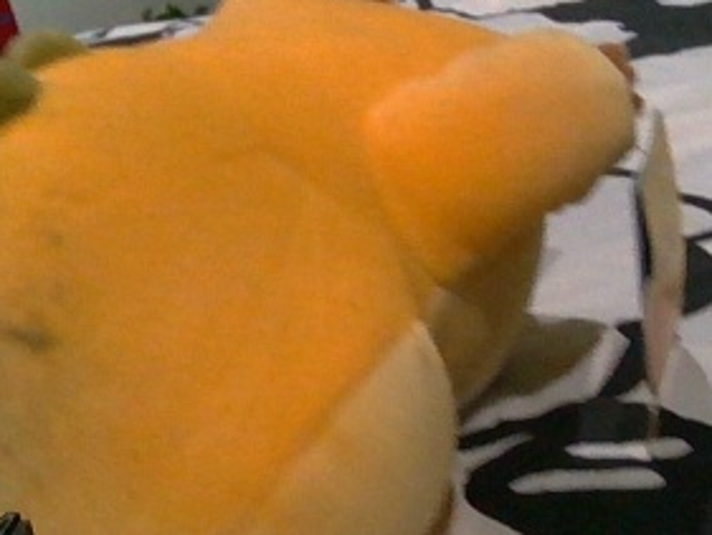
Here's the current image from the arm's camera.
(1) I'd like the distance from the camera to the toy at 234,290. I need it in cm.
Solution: Approx. 17.2cm
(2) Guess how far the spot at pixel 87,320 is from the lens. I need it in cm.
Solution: Approx. 15.8cm
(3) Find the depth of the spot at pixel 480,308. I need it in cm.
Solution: Approx. 24.2cm
